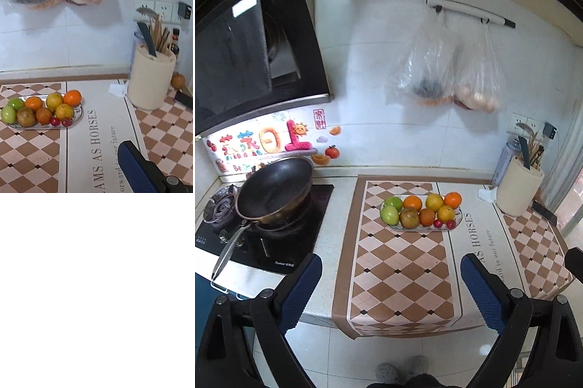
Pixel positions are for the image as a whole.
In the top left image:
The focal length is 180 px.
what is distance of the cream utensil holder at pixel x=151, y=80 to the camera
0.586 m
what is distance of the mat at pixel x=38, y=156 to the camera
0.496 m
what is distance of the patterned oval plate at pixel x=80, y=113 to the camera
0.600 m
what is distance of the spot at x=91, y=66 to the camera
0.786 m
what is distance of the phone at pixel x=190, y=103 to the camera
0.698 m
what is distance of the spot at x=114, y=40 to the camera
0.718 m
